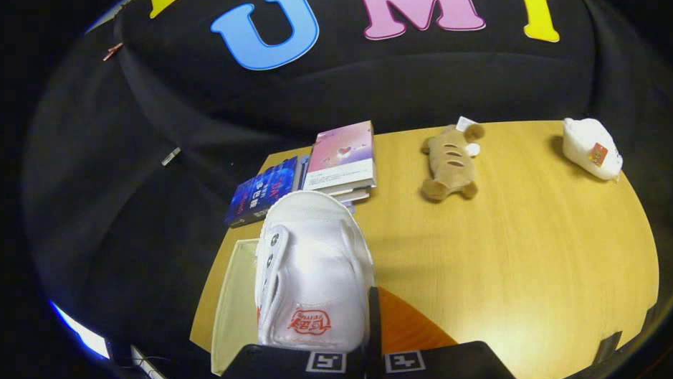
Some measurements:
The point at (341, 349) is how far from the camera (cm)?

About 8.0 cm

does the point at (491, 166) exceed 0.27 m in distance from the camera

Yes

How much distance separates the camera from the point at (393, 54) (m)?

About 0.544 m

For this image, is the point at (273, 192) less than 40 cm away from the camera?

No

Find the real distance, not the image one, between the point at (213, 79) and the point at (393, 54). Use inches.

About 24.0 in

